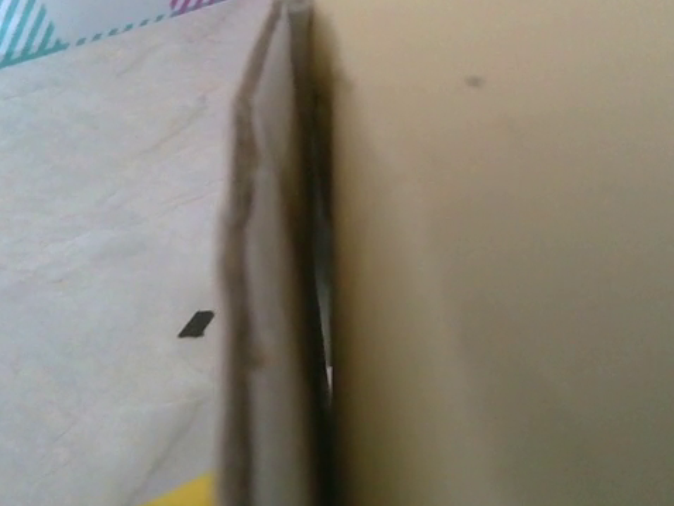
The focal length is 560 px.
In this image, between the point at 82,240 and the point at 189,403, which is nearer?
the point at 189,403

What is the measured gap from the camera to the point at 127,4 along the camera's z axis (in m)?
0.42

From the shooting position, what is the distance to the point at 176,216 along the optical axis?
0.27 m

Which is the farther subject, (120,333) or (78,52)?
(78,52)

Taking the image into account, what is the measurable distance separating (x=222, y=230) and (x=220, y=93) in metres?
0.12

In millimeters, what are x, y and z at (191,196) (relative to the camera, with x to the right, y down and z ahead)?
(-72, -28, 275)

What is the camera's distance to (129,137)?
0.31 metres

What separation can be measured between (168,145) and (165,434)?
17.0 cm

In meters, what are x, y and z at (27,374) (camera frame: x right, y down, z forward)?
(-0.119, 0.047, 0.212)

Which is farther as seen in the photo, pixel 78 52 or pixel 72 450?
pixel 78 52

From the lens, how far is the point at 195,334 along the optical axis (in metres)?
0.22

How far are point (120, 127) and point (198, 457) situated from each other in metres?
0.21

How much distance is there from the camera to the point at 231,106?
12.87 inches

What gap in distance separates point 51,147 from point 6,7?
0.497 feet

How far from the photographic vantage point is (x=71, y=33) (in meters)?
0.41

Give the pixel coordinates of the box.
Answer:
(267, 338)

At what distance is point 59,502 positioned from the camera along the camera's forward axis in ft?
0.58

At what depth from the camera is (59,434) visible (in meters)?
0.19
